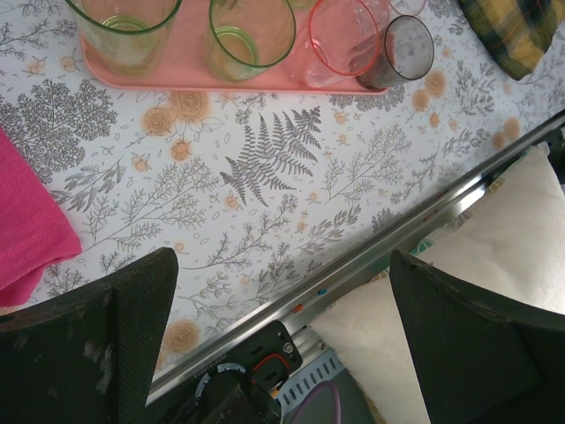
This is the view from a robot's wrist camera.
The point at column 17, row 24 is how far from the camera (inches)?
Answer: 13 inches.
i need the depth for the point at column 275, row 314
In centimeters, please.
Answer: 44 centimeters.
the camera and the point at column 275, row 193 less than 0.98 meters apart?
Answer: Yes.
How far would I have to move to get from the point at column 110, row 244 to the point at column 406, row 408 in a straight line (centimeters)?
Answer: 36 centimeters.
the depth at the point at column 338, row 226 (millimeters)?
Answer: 465 millimeters.
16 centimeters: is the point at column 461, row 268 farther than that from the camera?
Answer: Yes.
